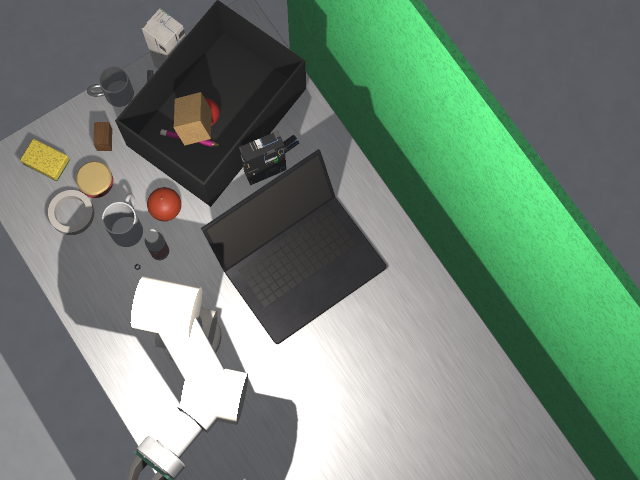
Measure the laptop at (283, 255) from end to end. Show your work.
True span ≈ 31.8 cm
Endpoints: (236, 288), (347, 213)
Span in the image = √((347 - 236)² + (288 - 213)²) = 134 px
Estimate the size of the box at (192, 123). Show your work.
True span ≈ 11.2 cm
Endpoints: (192, 94), (192, 142)
Span in the image = 142 - 94 = 48 px
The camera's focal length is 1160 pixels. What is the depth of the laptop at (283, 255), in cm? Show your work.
Depth = focal length × true span / span in the image = 1160 × 31.8 / 134 = 275.3 cm
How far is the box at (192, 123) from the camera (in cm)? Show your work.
Depth = focal length × true span / span in the image = 1160 × 11.2 / 48 = 270.7 cm
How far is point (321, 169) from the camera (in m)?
2.67
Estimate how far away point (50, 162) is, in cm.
278.0
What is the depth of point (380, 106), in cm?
290.2
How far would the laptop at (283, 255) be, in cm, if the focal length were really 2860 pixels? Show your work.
Depth = focal length × true span / span in the image = 2860 × 31.8 / 134 = 678.7 cm
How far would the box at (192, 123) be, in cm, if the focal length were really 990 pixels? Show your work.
Depth = focal length × true span / span in the image = 990 × 11.2 / 48 = 231.0 cm
